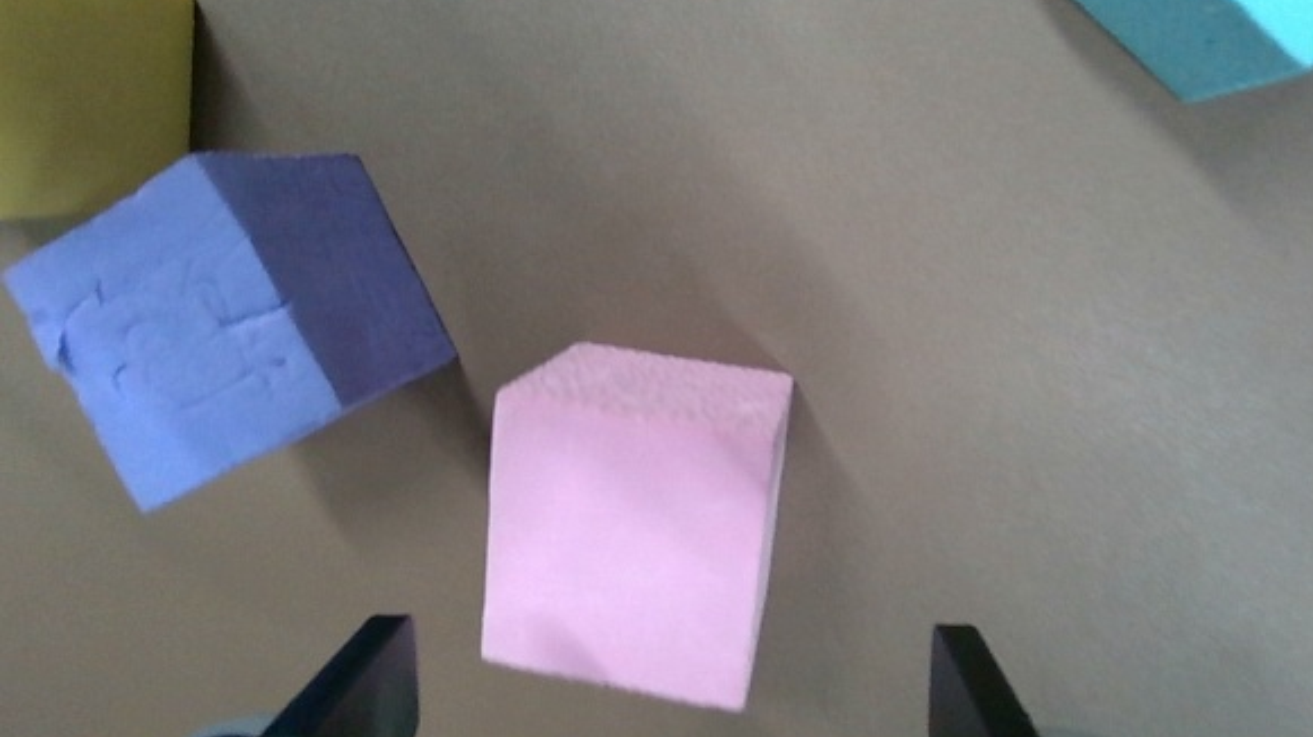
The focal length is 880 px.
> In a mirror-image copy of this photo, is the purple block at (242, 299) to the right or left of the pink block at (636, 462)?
right
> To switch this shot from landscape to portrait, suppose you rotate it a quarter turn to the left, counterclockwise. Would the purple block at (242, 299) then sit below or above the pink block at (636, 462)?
below
